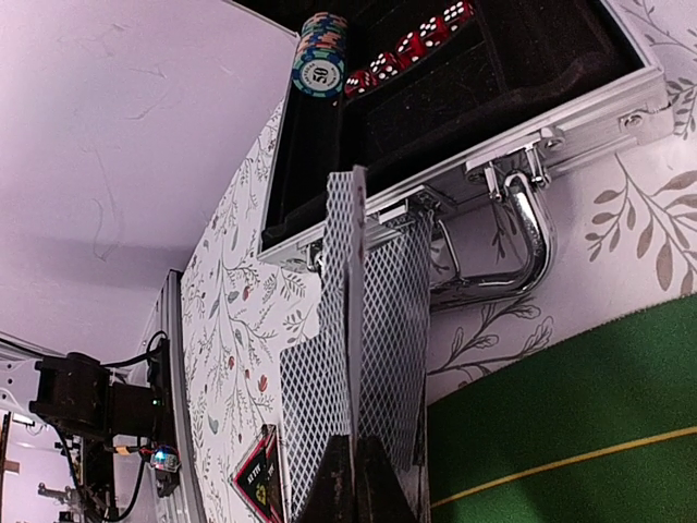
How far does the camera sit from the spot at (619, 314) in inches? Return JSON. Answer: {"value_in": 3.5}
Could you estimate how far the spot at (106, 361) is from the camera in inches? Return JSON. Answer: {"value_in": 23.7}
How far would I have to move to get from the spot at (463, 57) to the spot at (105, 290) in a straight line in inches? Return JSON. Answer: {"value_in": 23.0}
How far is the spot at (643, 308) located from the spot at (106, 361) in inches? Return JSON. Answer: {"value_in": 31.0}
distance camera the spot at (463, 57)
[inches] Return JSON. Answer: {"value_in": 6.3}
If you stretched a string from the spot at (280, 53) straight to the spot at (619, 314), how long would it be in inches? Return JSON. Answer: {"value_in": 16.5}
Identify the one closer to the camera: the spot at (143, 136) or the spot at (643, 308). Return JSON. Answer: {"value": "spot at (643, 308)"}
